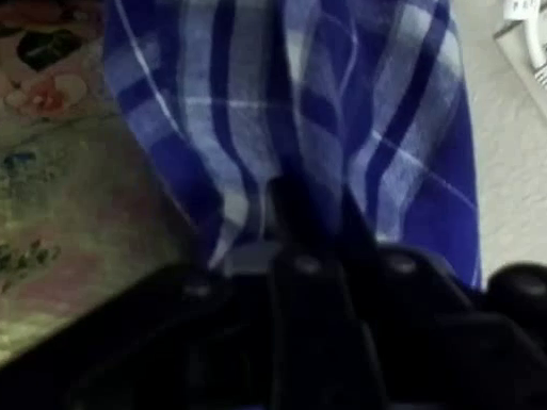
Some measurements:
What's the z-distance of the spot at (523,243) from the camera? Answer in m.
0.514 meters
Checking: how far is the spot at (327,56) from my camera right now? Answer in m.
0.152 meters
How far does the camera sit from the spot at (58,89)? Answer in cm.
33.9 centimeters
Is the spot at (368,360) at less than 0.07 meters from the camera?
No
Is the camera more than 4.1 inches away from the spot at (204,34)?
Yes
